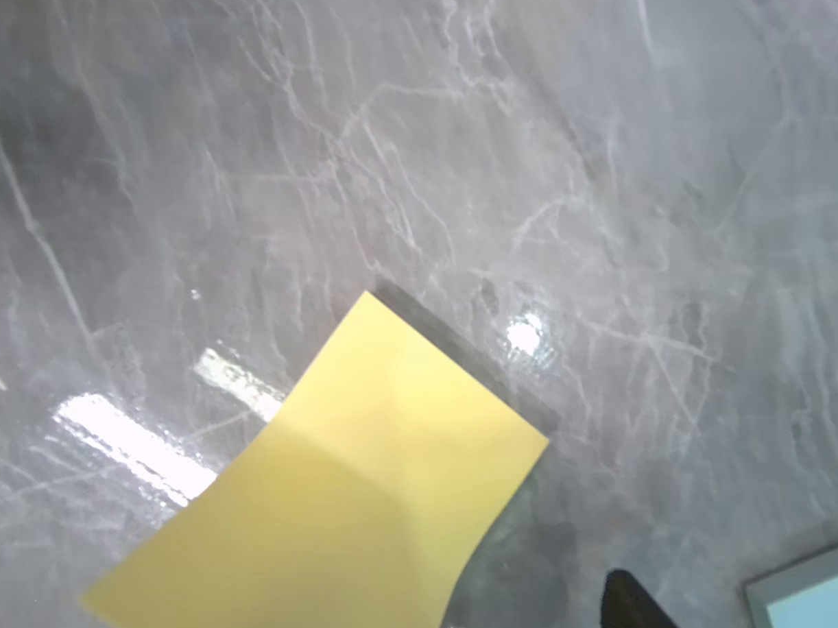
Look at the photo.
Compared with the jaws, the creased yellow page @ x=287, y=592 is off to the left.
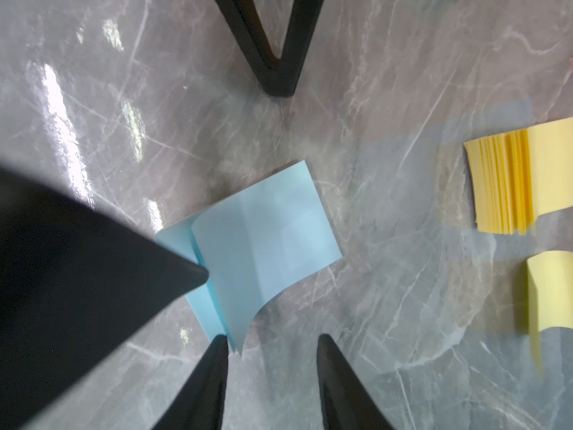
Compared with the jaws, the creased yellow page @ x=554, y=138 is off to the right.
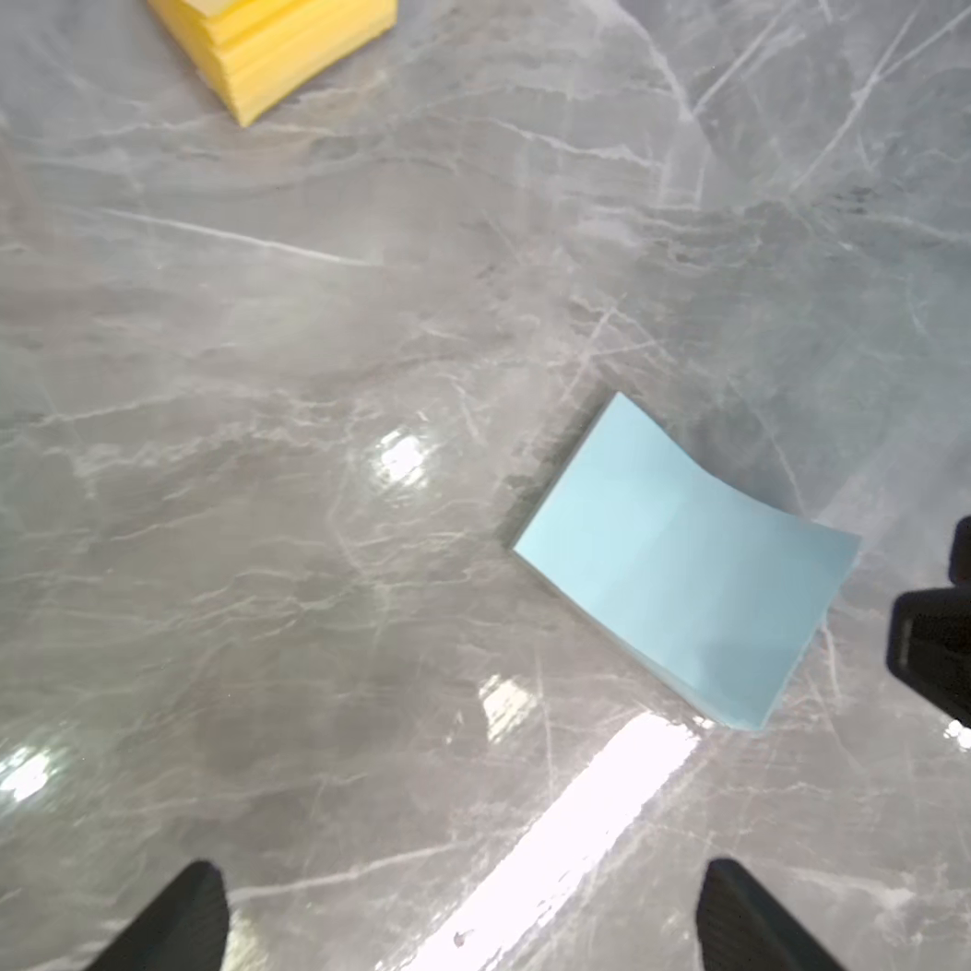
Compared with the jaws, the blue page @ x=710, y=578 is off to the right.
